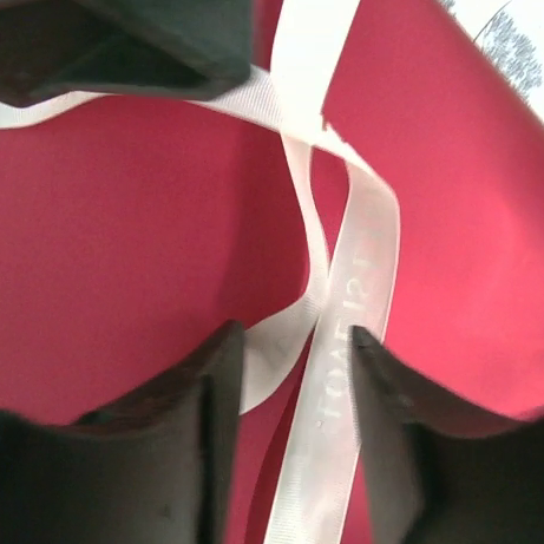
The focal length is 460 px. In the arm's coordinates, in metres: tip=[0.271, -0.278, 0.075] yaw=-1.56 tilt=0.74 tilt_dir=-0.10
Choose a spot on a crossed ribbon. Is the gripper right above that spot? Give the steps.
Crossed ribbon: pixel (334, 380)
Spot straight below the gripper: (290, 318)
Error right in the image ~ 0.017 m
Error up in the image ~ -0.023 m
Image right, in the arm's axes = (cos(yaw), sin(yaw)) = (cos(-1.56), sin(-1.56)) = (0.011, -1.000)
Image up, in the arm's axes = (-sin(yaw), cos(yaw)) = (1.000, 0.011)
Move = error right * image right + error up * image up = 0.017 * (0.011, -1.000) + (-0.023) * (1.000, 0.011) = (-0.023, -0.017) m
New position = tip + move = (0.271, -0.278) + (-0.023, -0.017) = (0.248, -0.295) m
Distance to move = sqrt((-0.023)**2 + (-0.017)**2) = 0.029 m
Lined up (within 0.02 m)? 0.029 >= 0.02, so no
